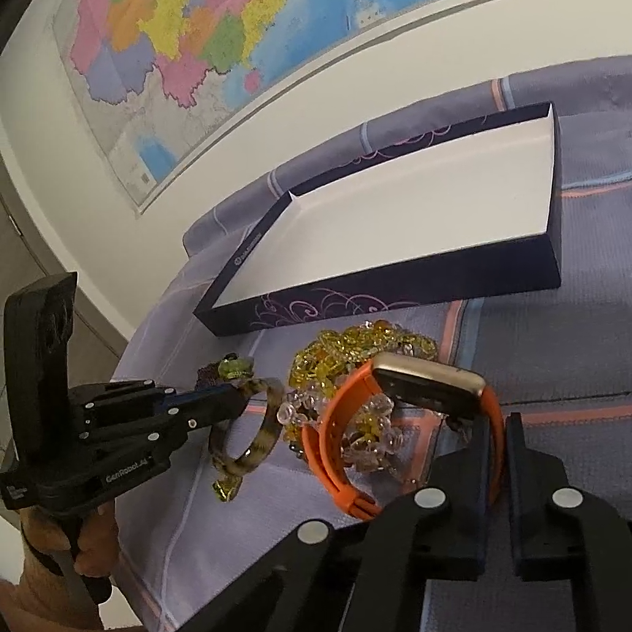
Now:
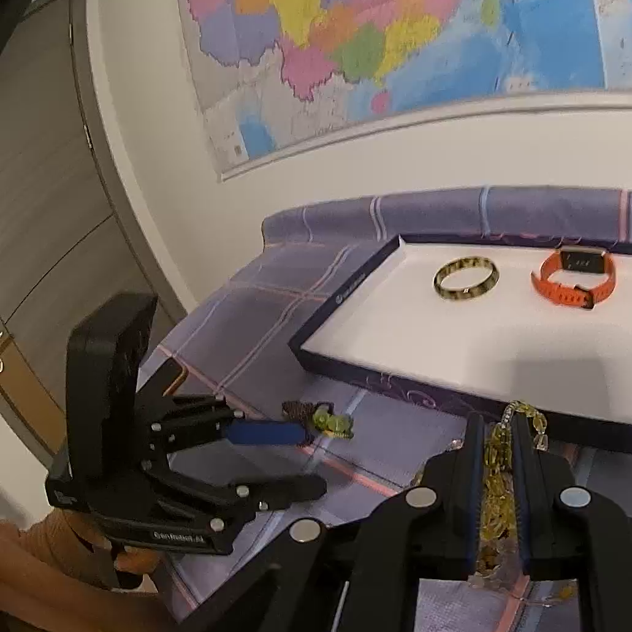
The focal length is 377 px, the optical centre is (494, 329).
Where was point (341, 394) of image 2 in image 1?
[246, 343]
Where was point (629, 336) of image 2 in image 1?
[512, 189]
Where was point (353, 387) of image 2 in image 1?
[256, 332]
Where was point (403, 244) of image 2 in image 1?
[295, 198]
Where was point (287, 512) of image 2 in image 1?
[204, 469]
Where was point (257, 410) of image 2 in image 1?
[182, 389]
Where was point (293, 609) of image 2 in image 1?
on the gripper
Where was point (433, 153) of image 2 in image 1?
[310, 109]
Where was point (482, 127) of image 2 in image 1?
[346, 68]
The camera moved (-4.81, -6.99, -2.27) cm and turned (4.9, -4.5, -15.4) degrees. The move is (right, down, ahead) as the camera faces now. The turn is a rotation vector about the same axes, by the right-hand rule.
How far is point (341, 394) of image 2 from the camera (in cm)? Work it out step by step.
Match in image 1: (246, 343)
Lens distortion: too large to triangulate
Estimated depth ≈ 28.1 cm
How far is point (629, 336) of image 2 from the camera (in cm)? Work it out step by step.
Match in image 1: (512, 189)
Lens distortion: too large to triangulate
Estimated depth ≈ 27.0 cm
